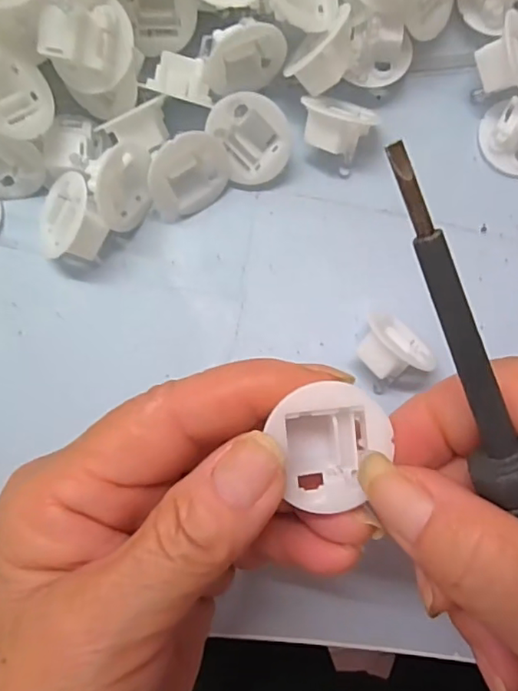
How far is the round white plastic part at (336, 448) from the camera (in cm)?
14.5
